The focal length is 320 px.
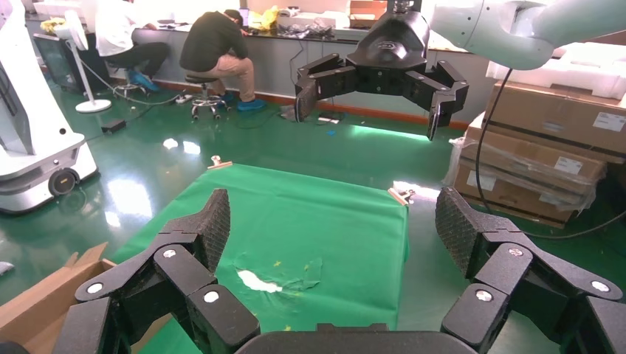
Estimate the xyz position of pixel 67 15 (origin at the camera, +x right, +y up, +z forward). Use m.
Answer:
(-2.552, 1.722, 3.301)

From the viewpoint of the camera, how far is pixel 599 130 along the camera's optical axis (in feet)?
5.207

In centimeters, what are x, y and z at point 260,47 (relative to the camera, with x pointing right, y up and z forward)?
(-55.9, 141.3, 339.0)

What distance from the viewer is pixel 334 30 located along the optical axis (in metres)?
3.010

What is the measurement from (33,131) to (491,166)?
2829 millimetres

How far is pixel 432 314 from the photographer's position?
1486 millimetres

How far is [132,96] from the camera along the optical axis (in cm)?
387.2

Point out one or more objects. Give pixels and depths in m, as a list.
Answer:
- long bench (334, 35): 3.041 m

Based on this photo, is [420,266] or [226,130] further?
[226,130]

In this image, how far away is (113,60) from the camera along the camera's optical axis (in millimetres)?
3752

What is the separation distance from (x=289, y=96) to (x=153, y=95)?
1741 mm

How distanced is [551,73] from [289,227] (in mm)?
1784

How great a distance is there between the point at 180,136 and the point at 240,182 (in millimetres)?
2376

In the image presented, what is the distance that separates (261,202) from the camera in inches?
32.65

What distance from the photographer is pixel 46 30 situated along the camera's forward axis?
3.537 meters

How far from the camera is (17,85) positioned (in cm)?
187.3

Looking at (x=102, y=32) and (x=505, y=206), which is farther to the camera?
(x=102, y=32)

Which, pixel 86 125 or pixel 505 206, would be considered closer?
pixel 505 206
